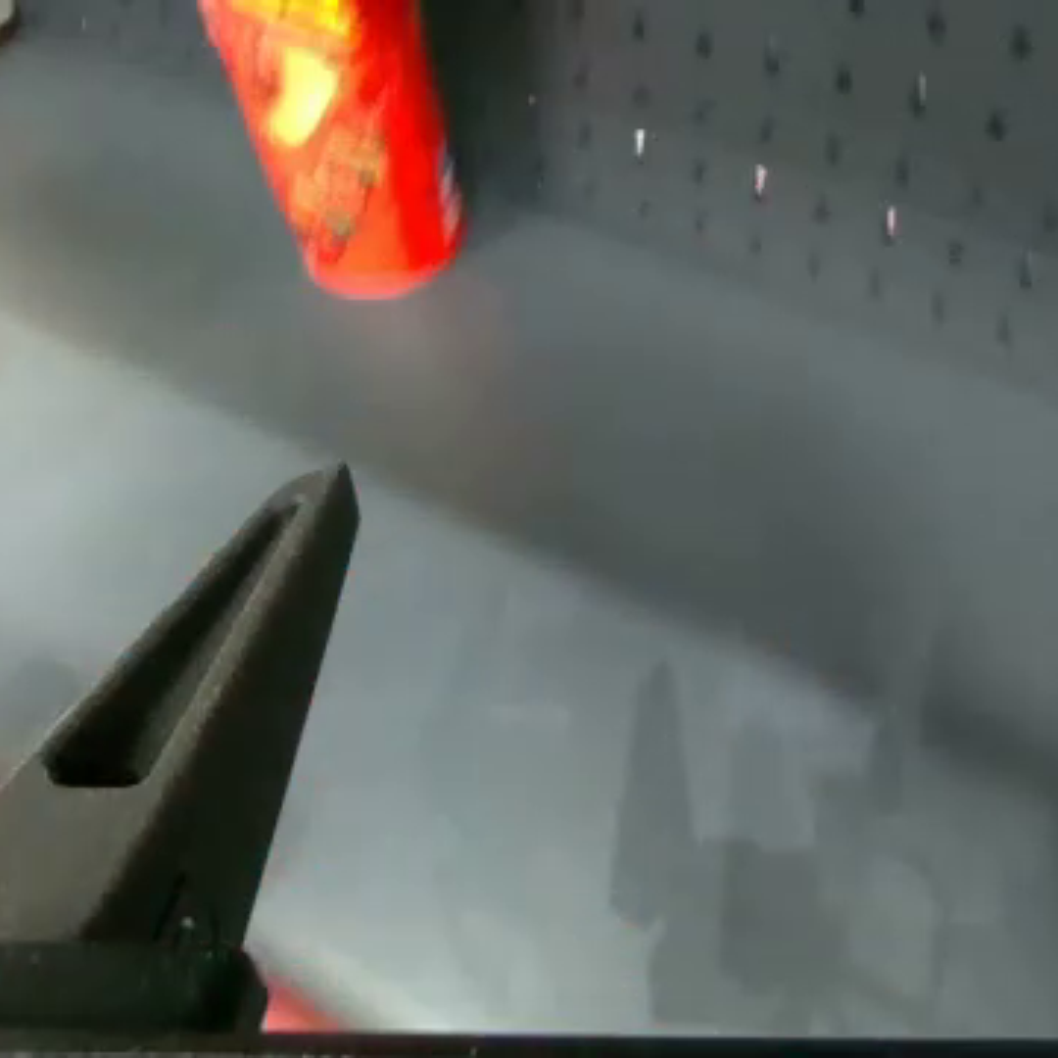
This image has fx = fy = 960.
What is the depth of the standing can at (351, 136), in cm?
34.8
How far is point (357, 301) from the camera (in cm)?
38.8
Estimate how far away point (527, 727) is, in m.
0.292
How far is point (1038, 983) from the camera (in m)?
0.252
